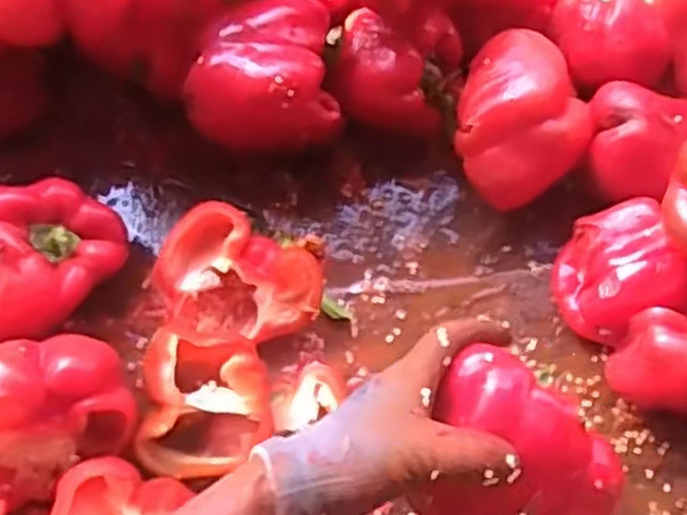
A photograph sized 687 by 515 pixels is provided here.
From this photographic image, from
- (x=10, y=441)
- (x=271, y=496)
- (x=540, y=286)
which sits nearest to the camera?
(x=271, y=496)

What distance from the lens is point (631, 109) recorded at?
51.2 cm

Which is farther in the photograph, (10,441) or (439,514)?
(10,441)

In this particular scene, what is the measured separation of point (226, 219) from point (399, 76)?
0.494 ft

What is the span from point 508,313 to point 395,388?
0.17 metres

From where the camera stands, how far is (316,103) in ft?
1.76

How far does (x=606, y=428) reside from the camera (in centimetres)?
51.8

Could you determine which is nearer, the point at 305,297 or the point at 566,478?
the point at 566,478

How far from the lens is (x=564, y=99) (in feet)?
1.67

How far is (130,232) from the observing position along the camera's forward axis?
0.61m

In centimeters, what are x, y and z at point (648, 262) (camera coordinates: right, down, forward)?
(19.0, 0.3, 47.8)

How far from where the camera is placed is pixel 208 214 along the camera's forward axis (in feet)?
1.75

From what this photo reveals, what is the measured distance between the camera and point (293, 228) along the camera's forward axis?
1.960ft

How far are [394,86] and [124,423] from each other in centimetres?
27.9

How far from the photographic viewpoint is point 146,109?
0.66 m

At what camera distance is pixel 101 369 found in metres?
0.49

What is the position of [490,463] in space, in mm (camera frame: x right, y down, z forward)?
(71, 100, 377)

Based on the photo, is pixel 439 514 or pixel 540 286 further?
pixel 540 286

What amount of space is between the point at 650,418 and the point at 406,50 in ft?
0.99

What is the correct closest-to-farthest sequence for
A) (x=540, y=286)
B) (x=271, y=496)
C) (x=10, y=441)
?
(x=271, y=496), (x=10, y=441), (x=540, y=286)

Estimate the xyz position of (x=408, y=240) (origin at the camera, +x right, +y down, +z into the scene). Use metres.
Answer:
(0.048, -0.012, 0.581)

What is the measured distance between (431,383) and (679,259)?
0.18 m

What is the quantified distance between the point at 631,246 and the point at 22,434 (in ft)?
1.26
